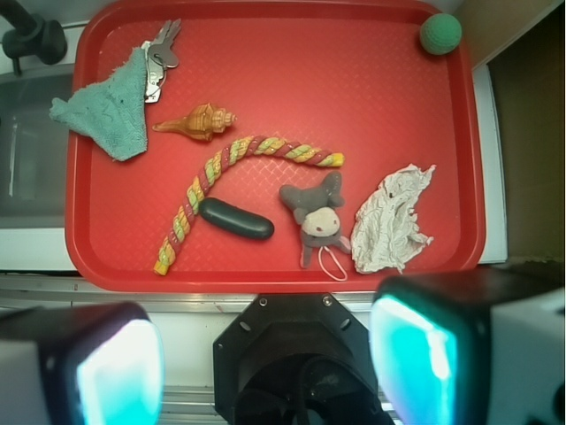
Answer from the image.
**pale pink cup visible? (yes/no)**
No

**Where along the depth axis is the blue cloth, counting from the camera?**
That's 26.8 cm.

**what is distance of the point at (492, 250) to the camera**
The depth is 28.2 cm.

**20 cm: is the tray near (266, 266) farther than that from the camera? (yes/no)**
Yes

